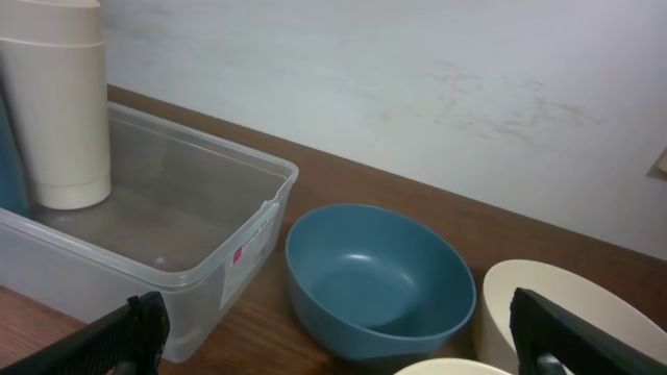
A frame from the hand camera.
Prompt: How far does the point at (508, 304) lie from the point of view of this shot?
1: 2963 mm
2: 668 mm
3: 317 mm
4: 1407 mm
Response: 3

Prompt: Distance of the point at (649, 235) from the lens?
1: 1153 mm
2: 569 mm
Response: 2

Prompt: the camera and the point at (163, 150) less than 900 mm apart?
1: No
2: Yes
Response: 2

Prompt: Check: the point at (77, 168) nearer than 670 mm to camera?
1: No
2: Yes
Response: 2

